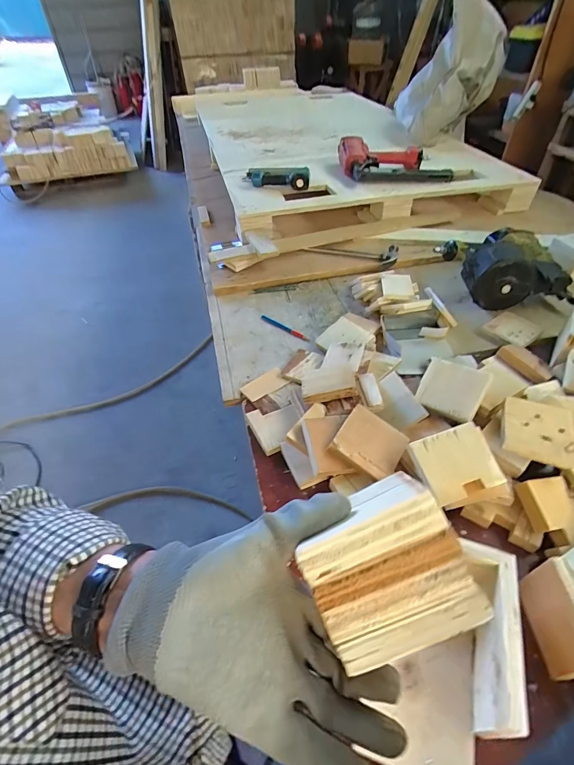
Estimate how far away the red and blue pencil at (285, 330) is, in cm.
80.5
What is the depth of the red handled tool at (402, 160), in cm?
114.3
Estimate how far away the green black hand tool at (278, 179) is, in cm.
109.5
